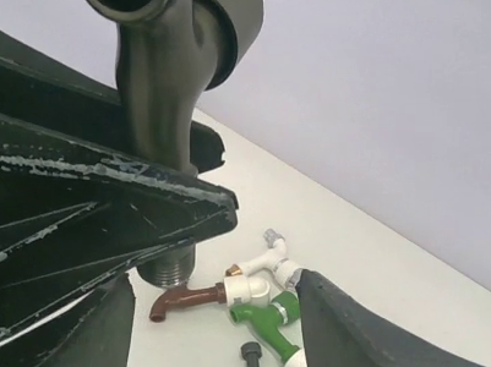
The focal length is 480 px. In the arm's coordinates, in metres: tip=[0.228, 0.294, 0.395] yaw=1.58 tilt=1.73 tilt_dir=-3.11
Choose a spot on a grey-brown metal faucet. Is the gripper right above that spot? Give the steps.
Grey-brown metal faucet: pixel (187, 17)
Spot straight below the gripper: (216, 282)
Offset right in the image ≈ -0.013 m
Offset up in the image ≈ 0.000 m
Image right, in the arm's axes = (cos(yaw), sin(yaw)) = (cos(1.58), sin(1.58)) = (-0.009, 1.000)
Image up, in the arm's axes = (-sin(yaw), cos(yaw)) = (-1.000, -0.009)
Move = offset right × image right + offset up × image up = -0.013 × (-0.009, 1.000) + 0.000 × (-1.000, -0.009) = (0.000, -0.013) m
Target = tip + move = (0.228, 0.294) + (0.000, -0.013) = (0.228, 0.281) m
Length of the move = √(0.000² + (-0.013)²) = 0.013 m
Lined up (within 0.02 m)? 0.013 < 0.02, so yes
